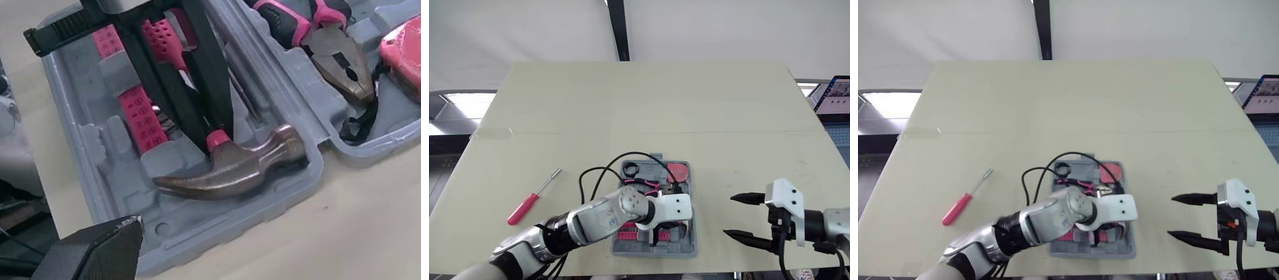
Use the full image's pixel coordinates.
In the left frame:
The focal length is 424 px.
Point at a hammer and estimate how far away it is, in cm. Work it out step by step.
Pixel: (234, 168)
Opposite edges: (180, 195), (288, 123)
Span in pixels = √((288 − 180)² + (195 − 123)²) = 130 px
Real span ≈ 6.7 cm
Distance from the camera = focal length × real span / span in pixels = 424 × 6.7 / 130 = 21.9 cm
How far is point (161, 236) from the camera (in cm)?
21.8
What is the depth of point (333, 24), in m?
0.252
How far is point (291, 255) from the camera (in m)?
0.213
